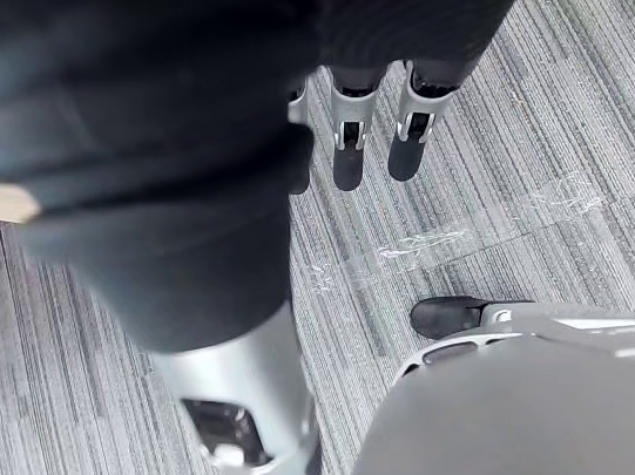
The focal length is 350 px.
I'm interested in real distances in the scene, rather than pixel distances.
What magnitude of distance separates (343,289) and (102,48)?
0.597 meters

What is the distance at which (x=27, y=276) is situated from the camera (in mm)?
875

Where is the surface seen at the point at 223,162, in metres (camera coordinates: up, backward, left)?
(0.010, -0.050, 0.013)

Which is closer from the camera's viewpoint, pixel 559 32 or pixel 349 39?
pixel 349 39

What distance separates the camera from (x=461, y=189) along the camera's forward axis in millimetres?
585

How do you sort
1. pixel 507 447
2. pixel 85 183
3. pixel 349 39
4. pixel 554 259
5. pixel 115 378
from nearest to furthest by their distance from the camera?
pixel 85 183
pixel 349 39
pixel 507 447
pixel 554 259
pixel 115 378

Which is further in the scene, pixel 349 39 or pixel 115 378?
pixel 115 378

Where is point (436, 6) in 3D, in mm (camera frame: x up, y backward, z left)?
(41, -67, -21)

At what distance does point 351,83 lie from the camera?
128mm

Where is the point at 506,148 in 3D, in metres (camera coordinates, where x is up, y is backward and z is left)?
(0.138, -0.575, -0.294)

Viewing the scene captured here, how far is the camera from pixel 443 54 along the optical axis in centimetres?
8.5

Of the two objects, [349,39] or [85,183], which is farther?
[349,39]

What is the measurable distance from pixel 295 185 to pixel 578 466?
141mm

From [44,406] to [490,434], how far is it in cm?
104.5

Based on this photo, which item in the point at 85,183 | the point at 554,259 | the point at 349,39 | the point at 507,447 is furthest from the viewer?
the point at 554,259

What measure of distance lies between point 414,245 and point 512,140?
0.716 feet

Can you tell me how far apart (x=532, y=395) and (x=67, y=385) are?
0.972m

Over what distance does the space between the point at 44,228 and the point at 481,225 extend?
60.2cm

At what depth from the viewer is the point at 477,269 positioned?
22.19 inches

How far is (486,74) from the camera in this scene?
23.54 inches

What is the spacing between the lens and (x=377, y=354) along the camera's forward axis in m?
0.589

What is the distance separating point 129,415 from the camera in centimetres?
72.5

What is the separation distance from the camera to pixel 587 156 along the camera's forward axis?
0.544 m
